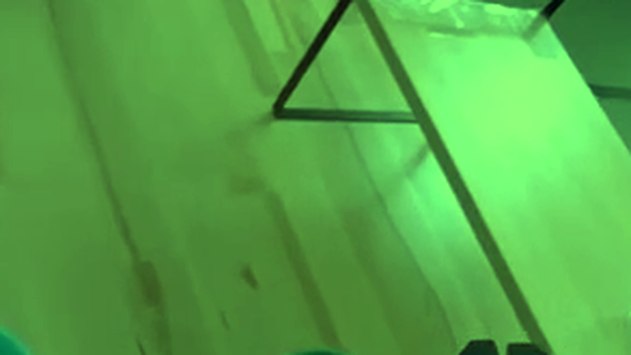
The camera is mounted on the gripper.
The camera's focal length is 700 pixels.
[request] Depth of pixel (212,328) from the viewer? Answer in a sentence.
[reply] It's 46.0 cm away.
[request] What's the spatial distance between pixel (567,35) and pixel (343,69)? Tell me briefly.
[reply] 247.2 cm
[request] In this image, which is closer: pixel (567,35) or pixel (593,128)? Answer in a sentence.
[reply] Pixel (593,128) is closer.
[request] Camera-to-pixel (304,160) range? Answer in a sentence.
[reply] It's roughly 58.6 cm from the lens.
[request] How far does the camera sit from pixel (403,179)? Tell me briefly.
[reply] 62.4 cm, roughly.
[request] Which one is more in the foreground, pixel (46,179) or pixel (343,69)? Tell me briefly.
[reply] Going with pixel (46,179).
